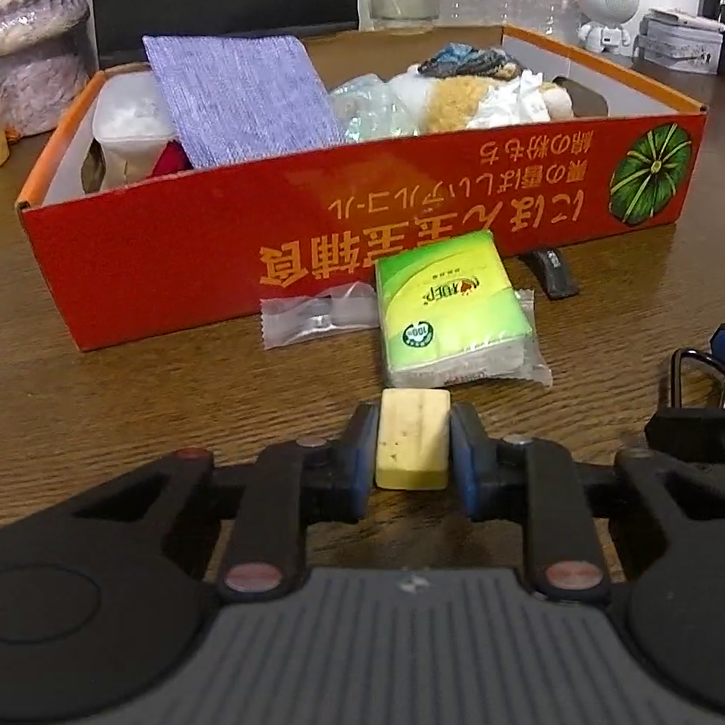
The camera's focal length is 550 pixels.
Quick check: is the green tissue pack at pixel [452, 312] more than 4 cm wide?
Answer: yes
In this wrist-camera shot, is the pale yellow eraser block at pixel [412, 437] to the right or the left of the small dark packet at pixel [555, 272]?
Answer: left
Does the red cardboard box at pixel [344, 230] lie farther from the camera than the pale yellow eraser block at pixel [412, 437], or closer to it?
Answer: farther
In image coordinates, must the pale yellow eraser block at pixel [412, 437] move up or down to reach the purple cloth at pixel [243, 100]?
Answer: up
